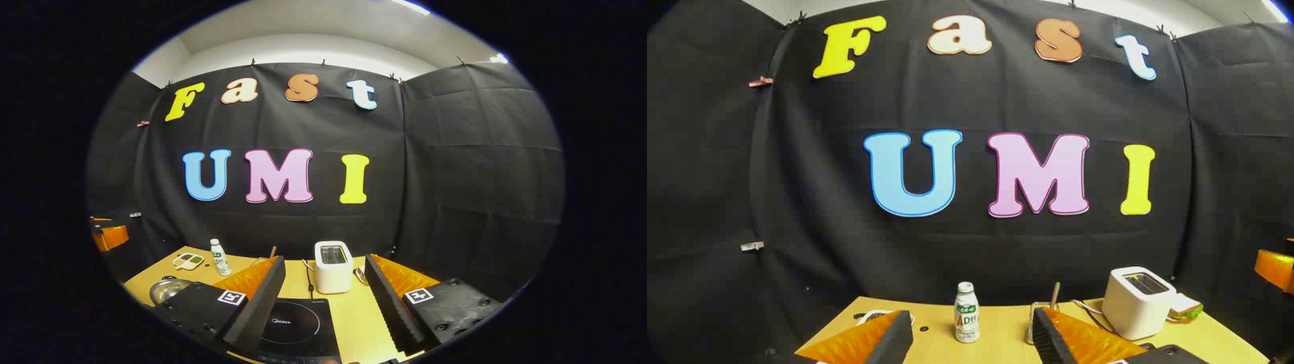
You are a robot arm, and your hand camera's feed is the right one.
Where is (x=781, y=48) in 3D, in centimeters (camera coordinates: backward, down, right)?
(-78.9, -73.1, -87.7)

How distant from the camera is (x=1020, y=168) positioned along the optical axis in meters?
0.811

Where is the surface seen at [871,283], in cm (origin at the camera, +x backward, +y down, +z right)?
(-80.0, 40.8, -35.4)

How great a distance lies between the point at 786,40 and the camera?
791mm

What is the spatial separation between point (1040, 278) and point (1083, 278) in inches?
6.22

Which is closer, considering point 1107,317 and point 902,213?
point 1107,317

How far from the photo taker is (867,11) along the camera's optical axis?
0.820 meters

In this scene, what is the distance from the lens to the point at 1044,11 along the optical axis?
78.6 centimetres

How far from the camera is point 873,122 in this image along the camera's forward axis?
0.820 m

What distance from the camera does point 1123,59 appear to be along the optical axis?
29.73 inches

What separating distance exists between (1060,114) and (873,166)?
2.145 ft

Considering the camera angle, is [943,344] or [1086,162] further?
[1086,162]

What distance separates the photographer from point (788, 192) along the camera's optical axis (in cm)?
78.9

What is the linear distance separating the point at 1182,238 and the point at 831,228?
1.376m

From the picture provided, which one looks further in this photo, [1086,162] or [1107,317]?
[1086,162]

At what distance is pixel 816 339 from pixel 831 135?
76.5 centimetres

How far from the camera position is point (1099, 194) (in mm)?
792

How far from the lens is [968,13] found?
2.664 feet

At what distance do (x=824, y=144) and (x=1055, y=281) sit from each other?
0.986 metres

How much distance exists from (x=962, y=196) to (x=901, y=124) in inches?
13.53

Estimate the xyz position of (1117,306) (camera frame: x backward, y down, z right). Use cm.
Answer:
(-52.5, 37.2, 39.8)
